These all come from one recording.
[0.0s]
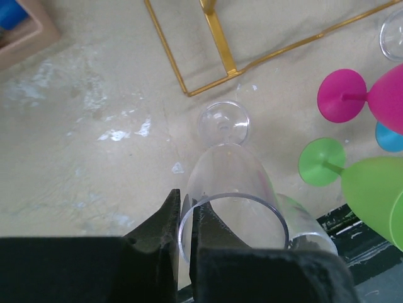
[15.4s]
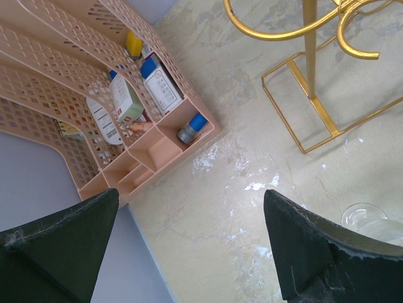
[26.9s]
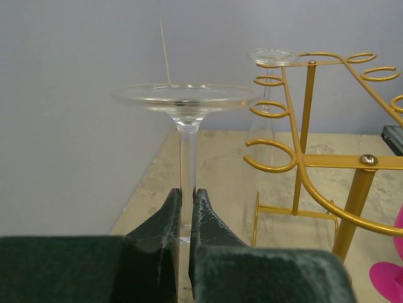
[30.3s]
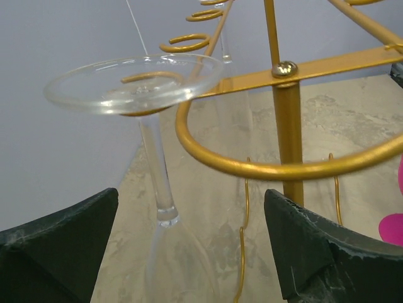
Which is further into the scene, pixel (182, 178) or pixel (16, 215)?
pixel (182, 178)
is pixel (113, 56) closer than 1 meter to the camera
yes
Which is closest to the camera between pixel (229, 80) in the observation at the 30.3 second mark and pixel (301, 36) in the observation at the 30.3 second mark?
pixel (229, 80) in the observation at the 30.3 second mark
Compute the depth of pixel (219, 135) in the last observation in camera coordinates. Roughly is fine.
0.65 meters
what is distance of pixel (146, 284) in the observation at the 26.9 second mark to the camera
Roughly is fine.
0.05 meters
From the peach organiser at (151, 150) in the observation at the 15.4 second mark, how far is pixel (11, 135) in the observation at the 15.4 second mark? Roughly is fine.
0.28 meters
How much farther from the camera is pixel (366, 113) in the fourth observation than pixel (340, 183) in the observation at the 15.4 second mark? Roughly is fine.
0.17 meters
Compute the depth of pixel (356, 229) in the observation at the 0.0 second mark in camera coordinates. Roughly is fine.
0.40 meters
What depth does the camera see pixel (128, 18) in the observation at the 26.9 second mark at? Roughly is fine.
0.59 meters
